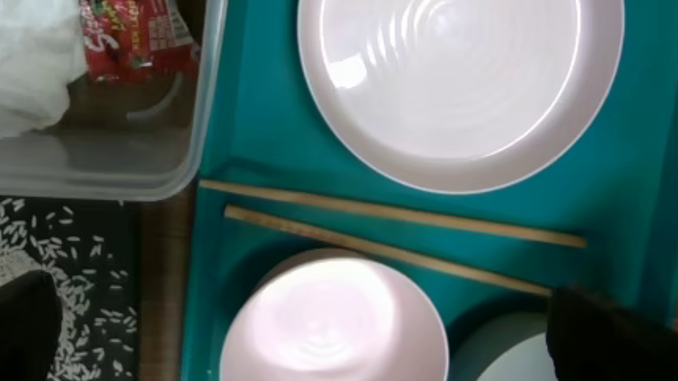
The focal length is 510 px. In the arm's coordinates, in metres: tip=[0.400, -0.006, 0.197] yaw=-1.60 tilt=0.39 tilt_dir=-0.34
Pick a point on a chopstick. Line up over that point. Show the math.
Chopstick: at (359, 207)
Going straight down, the gripper lands at: (260, 148)
Error right in the picture ≈ 0.058 m
Error up in the picture ≈ -0.034 m
Picture right, in the arm's axes = (cos(yaw), sin(yaw)) = (cos(-1.60), sin(-1.60)) = (-0.029, -1.000)
Picture up, in the arm's axes = (-sin(yaw), cos(yaw)) = (1.000, -0.029)
Move = error right × picture right + error up × picture up = 0.058 × (-0.029, -1.000) + (-0.034) × (1.000, -0.029) = (-0.036, -0.057) m
Target = tip + move = (0.400, -0.006) + (-0.036, -0.057) = (0.364, -0.063) m
Length of the move = √((-0.036)² + (-0.057)²) = 0.067 m
Already lined up (within 0.02 m)? 0.067 ≥ 0.02, so no
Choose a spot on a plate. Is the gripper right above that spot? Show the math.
Plate: at (460, 0)
Going straight down, the gripper lands at: (260, 148)
Error right in the picture ≈ 0.114 m
Error up in the picture ≈ 0.087 m
Picture right, in the arm's axes = (cos(yaw), sin(yaw)) = (cos(-1.60), sin(-1.60)) = (-0.029, -1.000)
Picture up, in the arm's axes = (-sin(yaw), cos(yaw)) = (1.000, -0.029)
Move = error right × picture right + error up × picture up = 0.114 × (-0.029, -1.000) + 0.087 × (1.000, -0.029) = (0.084, -0.117) m
Target = tip + move = (0.400, -0.006) + (0.084, -0.117) = (0.484, -0.123) m
Length of the move = √(0.084² + (-0.117)²) = 0.144 m
Lined up (within 0.02 m)? 0.144 ≥ 0.02, so no
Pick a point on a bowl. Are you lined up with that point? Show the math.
Bowl: at (334, 337)
Going straight down, the gripper lands at: (260, 148)
Error right in the picture ≈ 0.045 m
Error up in the picture ≈ -0.114 m
Picture right, in the arm's axes = (cos(yaw), sin(yaw)) = (cos(-1.60), sin(-1.60)) = (-0.029, -1.000)
Picture up, in the arm's axes = (-sin(yaw), cos(yaw)) = (1.000, -0.029)
Move = error right × picture right + error up × picture up = 0.045 × (-0.029, -1.000) + (-0.114) × (1.000, -0.029) = (-0.115, -0.042) m
Target = tip + move = (0.400, -0.006) + (-0.115, -0.042) = (0.285, -0.048) m
Length of the move = √((-0.115)² + (-0.042)²) = 0.122 m
Lined up (within 0.02 m)? 0.122 ≥ 0.02, so no
